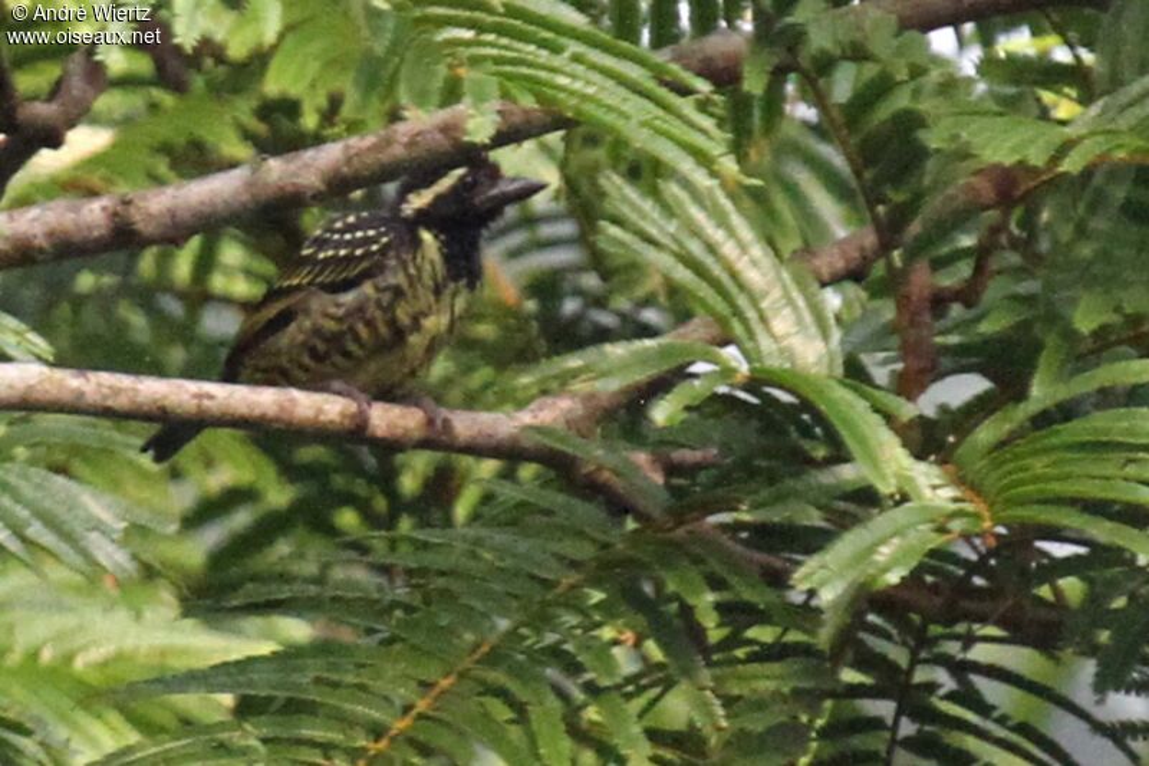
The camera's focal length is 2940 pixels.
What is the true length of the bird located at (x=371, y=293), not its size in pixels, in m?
0.15 m
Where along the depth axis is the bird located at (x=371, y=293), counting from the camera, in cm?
98 cm
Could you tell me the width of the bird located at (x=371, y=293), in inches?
2 in
